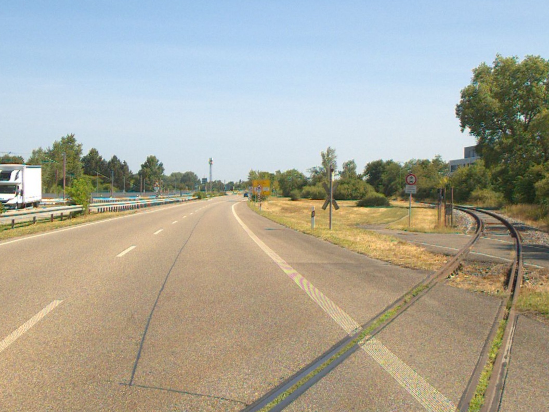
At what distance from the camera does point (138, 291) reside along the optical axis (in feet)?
38.6

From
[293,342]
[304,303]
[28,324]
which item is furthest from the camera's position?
[304,303]

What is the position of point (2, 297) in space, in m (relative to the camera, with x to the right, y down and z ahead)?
(-3.61, 1.16, 10.91)

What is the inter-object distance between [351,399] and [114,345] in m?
2.67

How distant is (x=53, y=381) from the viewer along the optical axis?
6.41m

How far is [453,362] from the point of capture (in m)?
7.45

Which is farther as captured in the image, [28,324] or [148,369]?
[28,324]

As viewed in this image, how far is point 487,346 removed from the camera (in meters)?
8.28

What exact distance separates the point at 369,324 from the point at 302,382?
2784 mm

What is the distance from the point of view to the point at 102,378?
255 inches

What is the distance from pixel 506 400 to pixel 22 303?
6.35m

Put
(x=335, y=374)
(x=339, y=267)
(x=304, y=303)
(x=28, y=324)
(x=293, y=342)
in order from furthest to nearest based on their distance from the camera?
(x=339, y=267) > (x=304, y=303) > (x=28, y=324) > (x=293, y=342) > (x=335, y=374)

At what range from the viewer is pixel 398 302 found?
438 inches

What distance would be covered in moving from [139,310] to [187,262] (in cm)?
637

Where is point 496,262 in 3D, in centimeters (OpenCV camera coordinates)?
(502, 122, 1961)

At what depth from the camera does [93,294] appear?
11.4 meters

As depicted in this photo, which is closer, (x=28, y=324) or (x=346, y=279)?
(x=28, y=324)

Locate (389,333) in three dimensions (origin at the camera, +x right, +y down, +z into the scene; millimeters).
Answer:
(1187, 1255, 8851)

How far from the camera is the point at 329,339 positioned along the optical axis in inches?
335

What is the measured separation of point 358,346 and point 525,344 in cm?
166

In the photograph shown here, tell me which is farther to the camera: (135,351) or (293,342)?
(293,342)

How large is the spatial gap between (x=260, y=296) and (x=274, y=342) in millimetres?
3343

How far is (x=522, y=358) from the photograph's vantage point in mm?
7724
